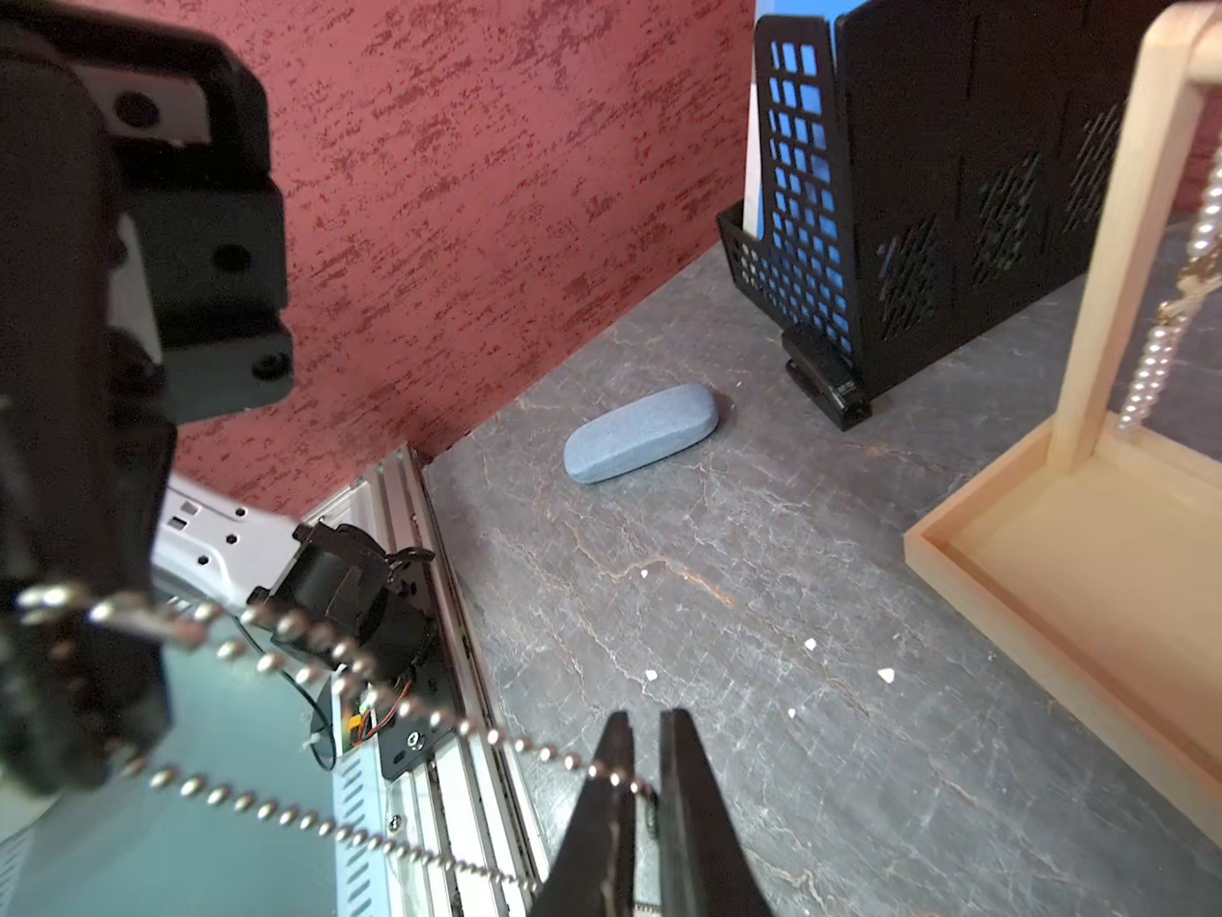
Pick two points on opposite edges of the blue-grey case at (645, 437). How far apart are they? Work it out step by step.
Actual span ≈ 6.3 cm
Edge pixels: (631, 402), (656, 462)
Span in the image = √((656 - 631)² + (462 - 402)²) = 65 px
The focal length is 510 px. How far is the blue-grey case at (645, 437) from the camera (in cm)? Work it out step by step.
Depth = focal length · actual span / span in the image = 510 · 6.3 / 65 = 49.4 cm
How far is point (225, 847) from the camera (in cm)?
42.0
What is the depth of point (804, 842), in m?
0.287
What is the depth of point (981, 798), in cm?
27.0
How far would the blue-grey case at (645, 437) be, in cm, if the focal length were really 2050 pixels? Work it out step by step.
Depth = focal length · actual span / span in the image = 2050 · 6.3 / 65 = 198.7 cm
